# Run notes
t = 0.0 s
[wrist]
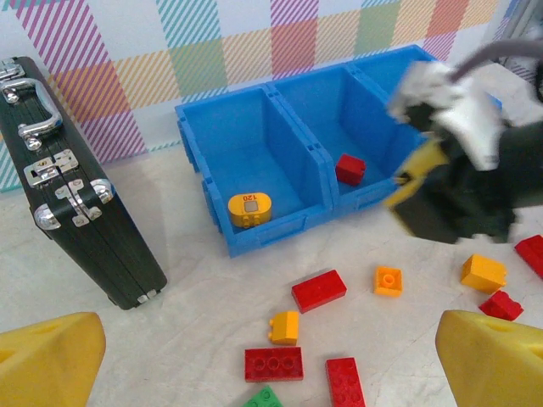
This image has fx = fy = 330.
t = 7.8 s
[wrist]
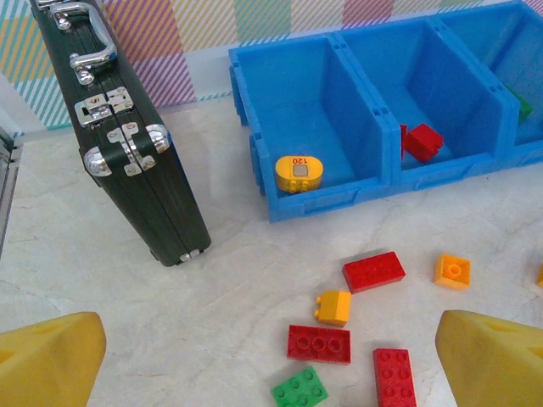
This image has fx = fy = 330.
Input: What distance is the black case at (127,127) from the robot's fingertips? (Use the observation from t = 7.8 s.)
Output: Around 20.5 centimetres, I'd say.
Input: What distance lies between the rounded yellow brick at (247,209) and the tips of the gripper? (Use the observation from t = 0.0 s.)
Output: The fingertips are 39.1 centimetres from the rounded yellow brick at (247,209).
